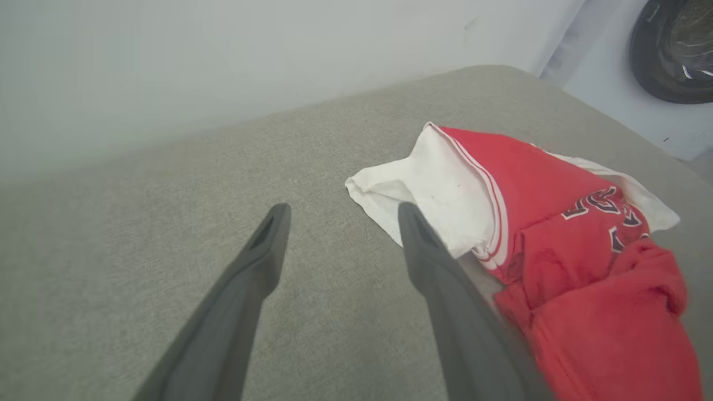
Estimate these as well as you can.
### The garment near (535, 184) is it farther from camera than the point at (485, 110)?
Nope

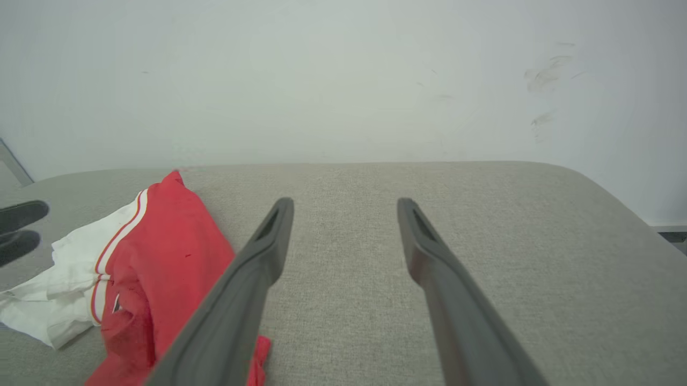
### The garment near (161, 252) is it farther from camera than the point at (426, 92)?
Nope

